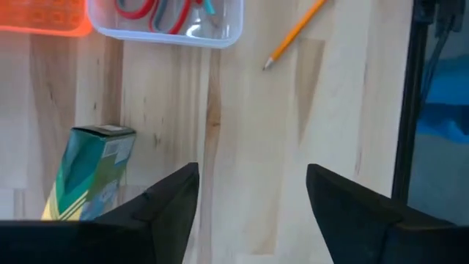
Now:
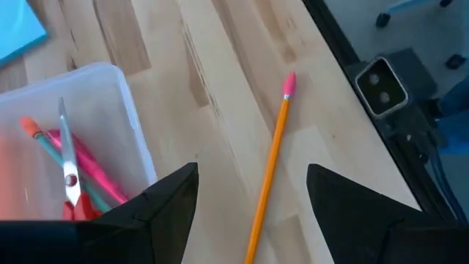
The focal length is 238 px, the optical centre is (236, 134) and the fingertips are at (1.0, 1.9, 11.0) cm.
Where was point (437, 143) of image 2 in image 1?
[453, 26]
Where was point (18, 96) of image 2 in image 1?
out of view
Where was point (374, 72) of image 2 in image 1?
out of view
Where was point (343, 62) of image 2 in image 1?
out of view
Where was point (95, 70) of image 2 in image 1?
out of view
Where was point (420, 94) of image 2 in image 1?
out of view
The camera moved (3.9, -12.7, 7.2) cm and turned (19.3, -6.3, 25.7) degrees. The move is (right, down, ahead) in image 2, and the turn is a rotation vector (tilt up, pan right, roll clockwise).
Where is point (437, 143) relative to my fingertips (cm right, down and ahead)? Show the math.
Same point in image 1: (453, 26)
Lens distortion: small
Without the rotation = (453, 26) rotated by (-19.3, 6.3, -25.7) degrees = (417, 24)
Disparity in y = 24 - 143 = -119 px
Pixels from centre = 24 - 134 = -110 px
Depth = (focal length · move down - pixels from centre · move ahead) / disparity = (238 · (-12.7) - (-110) · 7.2) / (-119) = (-3022.6 - (-792)) / (-119) = -2230.6 / (-119) = 18.7 cm
Right of the camera ≈ 16.0 cm
Down from the camera ≈ 0.7 cm
Offset = (right, down, depth) - fingertips = (16.0, 0.7, 18.7) - (1.0, 1.9, 11.0) = (15.0, -1.2, 7.7) cm
Between the fingers? no
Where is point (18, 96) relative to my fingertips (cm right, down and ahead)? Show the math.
Same point in image 1: out of view, so can't triangulate
Estimated depth ≈ 21.9 cm
Right of the camera ≈ -20.3 cm
Down from the camera ≈ -3.5 cm
Offset = (right, down, depth) - fingertips = (-20.3, -3.5, 21.9) - (1.0, 1.9, 11.0) = (-21.3, -5.4, 10.9) cm
Between the fingers? no
